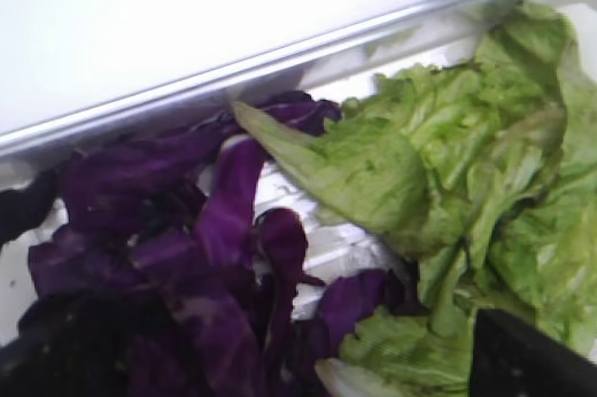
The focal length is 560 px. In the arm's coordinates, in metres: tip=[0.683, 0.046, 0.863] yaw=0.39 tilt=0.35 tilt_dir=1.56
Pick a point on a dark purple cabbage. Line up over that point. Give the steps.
Dark purple cabbage: pixel (194, 350)
Where the gripper would land: (255, 308)
Offset right in the picture ≈ -0.019 m
Offset up in the picture ≈ -0.009 m
Picture right, in the arm's axes = (cos(yaw), sin(yaw)) = (cos(0.39), sin(0.39)) = (0.925, 0.380)
Picture up, in the arm's axes = (-sin(yaw), cos(yaw)) = (-0.380, 0.925)
Move = offset right * picture right + offset up * picture up = -0.019 * (0.925, 0.380) + (-0.009) * (-0.380, 0.925) = (-0.014, -0.016) m
Target = tip + move = (0.683, 0.046) + (-0.014, -0.016) = (0.669, 0.030) m
Length of the move = sqrt((-0.014)^2 + (-0.016)^2) = 0.021 m
Lined up before moving (within 0.02 m)? 0.021 >= 0.02, so no
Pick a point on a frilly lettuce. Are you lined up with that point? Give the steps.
Frilly lettuce: pixel (482, 212)
Where the gripper would land: (255, 308)
Offset right in the picture ≈ 0.065 m
Offset up in the picture ≈ 0.029 m
Picture right, in the arm's axes = (cos(yaw), sin(yaw)) = (cos(0.39), sin(0.39)) = (0.925, 0.380)
Picture up, in the arm's axes = (-sin(yaw), cos(yaw)) = (-0.380, 0.925)
Move = offset right * picture right + offset up * picture up = 0.065 * (0.925, 0.380) + 0.029 * (-0.380, 0.925) = (0.049, 0.052) m
Target = tip + move = (0.683, 0.046) + (0.049, 0.052) = (0.732, 0.098) m
Length of the move = sqrt(0.049^2 + 0.052^2) = 0.071 m
Lined up (within 0.02 m)? 0.071 >= 0.02, so no
